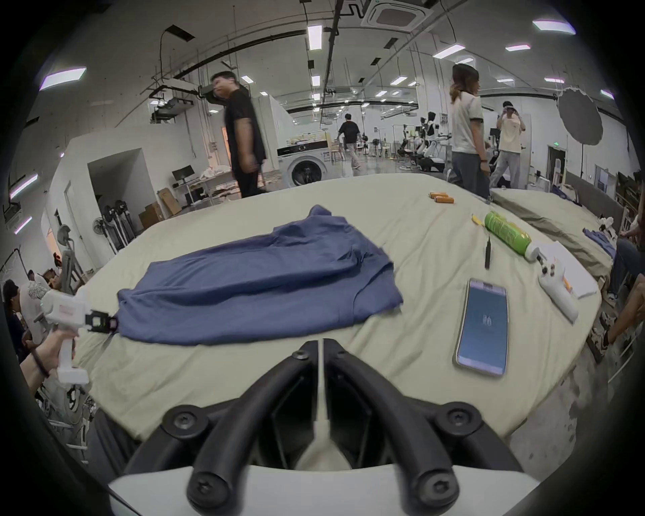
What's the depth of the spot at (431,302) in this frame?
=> ~245mm.
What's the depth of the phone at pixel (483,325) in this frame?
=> ~181mm.
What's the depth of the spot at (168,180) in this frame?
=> ~4297mm.
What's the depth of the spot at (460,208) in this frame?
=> ~515mm.
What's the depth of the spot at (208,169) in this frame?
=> ~1964mm.
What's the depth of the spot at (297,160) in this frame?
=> ~1957mm.
